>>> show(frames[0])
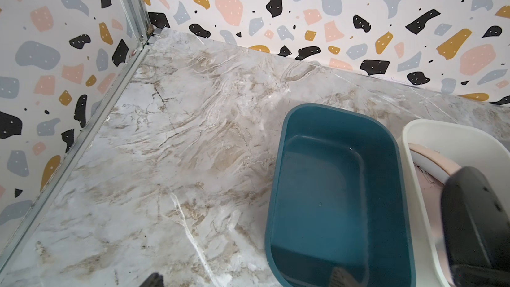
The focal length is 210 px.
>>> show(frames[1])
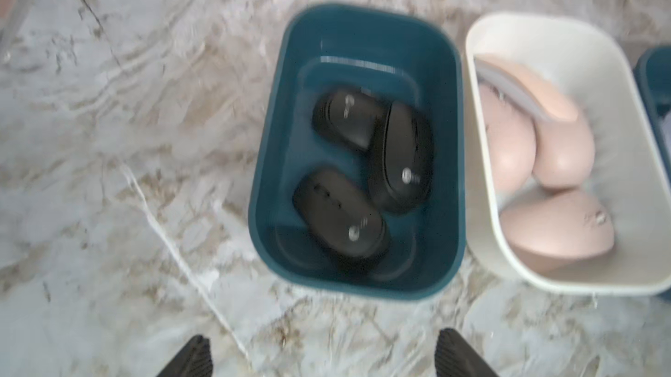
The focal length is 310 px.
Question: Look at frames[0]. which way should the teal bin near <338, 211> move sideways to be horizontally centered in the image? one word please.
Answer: left

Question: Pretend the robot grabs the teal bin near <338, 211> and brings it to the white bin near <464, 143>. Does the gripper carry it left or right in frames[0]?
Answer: right

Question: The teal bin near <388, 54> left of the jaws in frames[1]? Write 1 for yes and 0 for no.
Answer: 0

